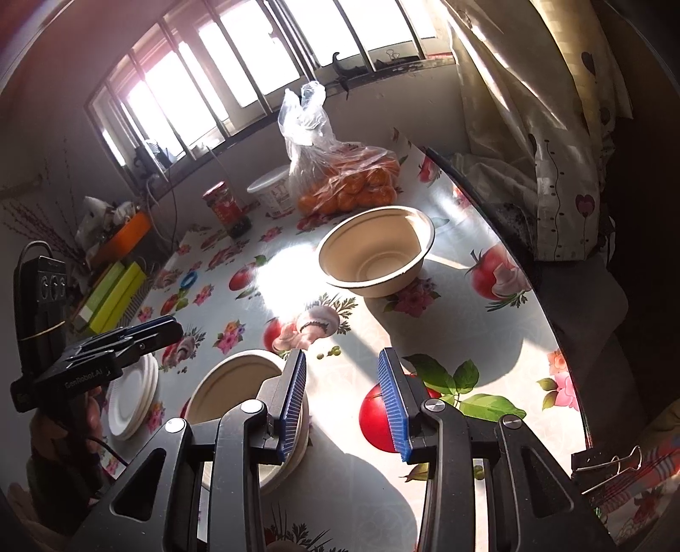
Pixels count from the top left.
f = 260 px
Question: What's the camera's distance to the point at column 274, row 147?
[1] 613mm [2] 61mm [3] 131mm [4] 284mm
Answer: [1] 613mm

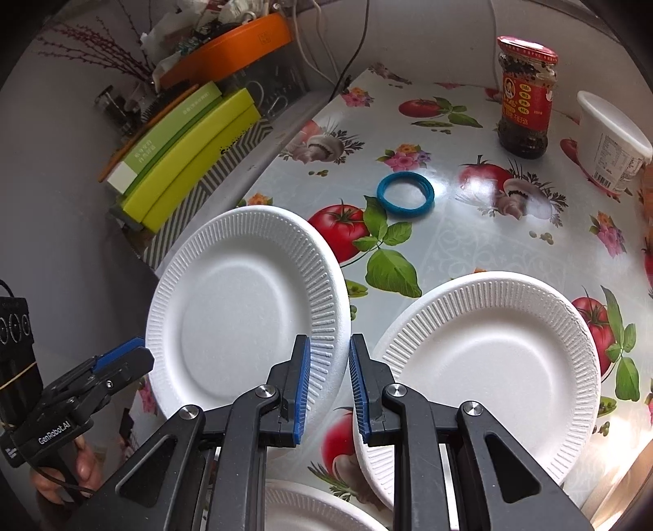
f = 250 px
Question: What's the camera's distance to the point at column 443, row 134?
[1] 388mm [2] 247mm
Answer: [2] 247mm

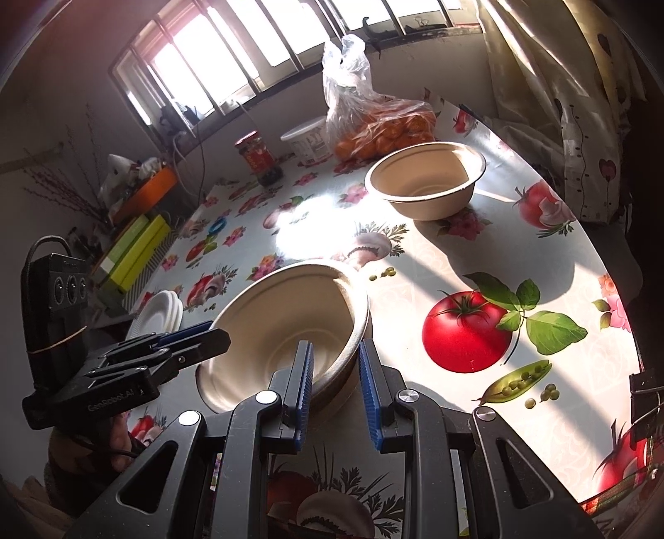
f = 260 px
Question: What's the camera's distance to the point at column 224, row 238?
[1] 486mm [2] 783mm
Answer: [1] 486mm

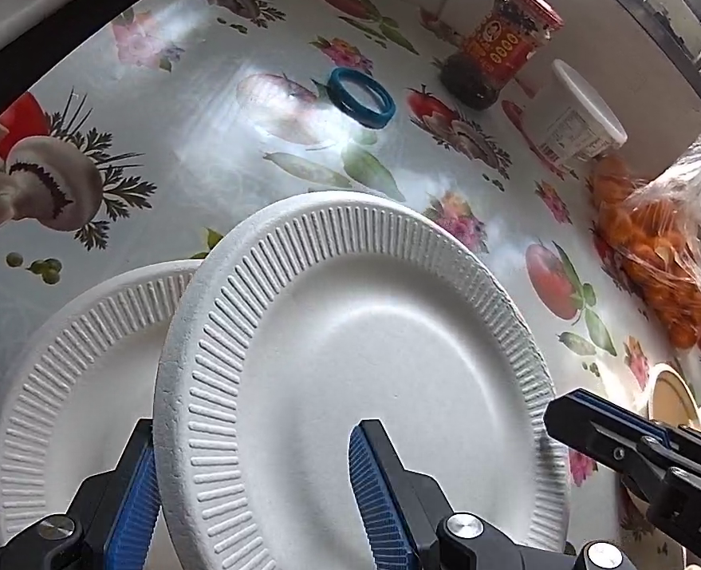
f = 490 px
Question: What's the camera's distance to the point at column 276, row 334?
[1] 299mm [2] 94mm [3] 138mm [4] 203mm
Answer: [3] 138mm

